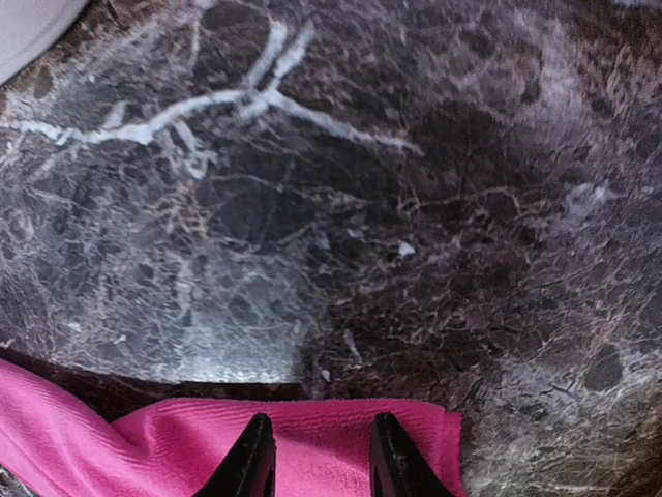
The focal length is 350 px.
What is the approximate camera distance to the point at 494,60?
8.0 cm

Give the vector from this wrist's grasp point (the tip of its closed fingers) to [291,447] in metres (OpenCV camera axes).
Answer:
(-0.010, 0.008, 0.003)

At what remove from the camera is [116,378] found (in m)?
0.125

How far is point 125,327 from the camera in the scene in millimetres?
119

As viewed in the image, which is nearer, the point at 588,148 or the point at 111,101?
the point at 588,148

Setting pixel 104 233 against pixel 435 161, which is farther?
pixel 104 233

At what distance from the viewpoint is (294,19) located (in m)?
0.090

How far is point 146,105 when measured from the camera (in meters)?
0.104

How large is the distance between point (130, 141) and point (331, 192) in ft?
0.241

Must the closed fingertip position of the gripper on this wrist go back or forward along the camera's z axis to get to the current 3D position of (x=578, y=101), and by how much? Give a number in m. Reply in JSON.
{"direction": "back", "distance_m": 0.017}

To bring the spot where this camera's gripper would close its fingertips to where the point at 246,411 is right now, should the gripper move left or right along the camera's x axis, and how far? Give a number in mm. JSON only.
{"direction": "left", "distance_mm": 24}

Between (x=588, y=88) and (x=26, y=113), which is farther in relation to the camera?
(x=26, y=113)

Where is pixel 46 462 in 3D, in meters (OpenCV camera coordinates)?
(-0.138, 0.106, 0.117)

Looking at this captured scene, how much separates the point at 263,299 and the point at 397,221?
4.5 centimetres

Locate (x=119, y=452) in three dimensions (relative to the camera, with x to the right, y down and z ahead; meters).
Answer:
(-0.078, 0.078, 0.106)

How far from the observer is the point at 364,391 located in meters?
0.102

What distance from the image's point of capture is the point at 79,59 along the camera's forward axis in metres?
0.109

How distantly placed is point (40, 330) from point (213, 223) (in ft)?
0.396

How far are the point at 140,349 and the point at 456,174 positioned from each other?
0.404 feet

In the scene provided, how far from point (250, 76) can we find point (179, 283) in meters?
0.069

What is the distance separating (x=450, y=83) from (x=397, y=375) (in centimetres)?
8.4

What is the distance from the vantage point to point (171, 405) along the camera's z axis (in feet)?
0.351

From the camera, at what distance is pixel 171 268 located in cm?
11.0

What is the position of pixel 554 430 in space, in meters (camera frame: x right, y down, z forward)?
(0.078, 0.060, 0.090)

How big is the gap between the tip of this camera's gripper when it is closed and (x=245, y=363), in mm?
33
